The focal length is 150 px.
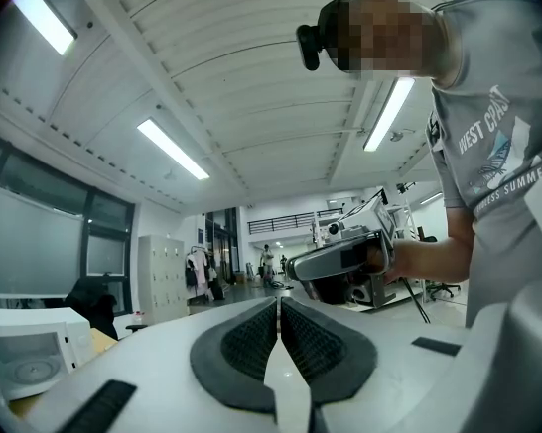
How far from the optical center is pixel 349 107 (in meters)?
1.607

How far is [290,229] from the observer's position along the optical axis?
5.257 meters

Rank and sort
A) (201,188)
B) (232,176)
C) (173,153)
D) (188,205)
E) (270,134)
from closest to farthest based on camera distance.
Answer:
(173,153) → (270,134) → (232,176) → (201,188) → (188,205)

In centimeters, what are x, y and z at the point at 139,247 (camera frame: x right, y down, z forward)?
(-253.7, 56.2, 233.4)

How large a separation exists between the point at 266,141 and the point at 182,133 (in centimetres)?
122.3

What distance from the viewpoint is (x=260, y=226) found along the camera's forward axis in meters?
5.460

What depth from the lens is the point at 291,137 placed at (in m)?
2.089

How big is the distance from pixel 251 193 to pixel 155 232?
8.038 feet

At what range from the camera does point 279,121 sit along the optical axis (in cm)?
185.4

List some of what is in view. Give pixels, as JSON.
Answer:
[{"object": "microwave", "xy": [24, 353]}]

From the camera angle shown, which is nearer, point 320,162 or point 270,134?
point 270,134

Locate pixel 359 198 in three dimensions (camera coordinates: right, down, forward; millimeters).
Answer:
(3513, -739, 5366)

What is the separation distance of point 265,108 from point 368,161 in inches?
97.29

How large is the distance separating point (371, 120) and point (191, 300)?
18.160 ft

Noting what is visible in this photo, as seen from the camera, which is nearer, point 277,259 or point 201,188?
point 201,188

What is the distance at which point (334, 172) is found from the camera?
2.898m

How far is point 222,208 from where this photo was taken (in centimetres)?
375.1

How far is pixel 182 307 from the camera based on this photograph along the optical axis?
266.2 centimetres
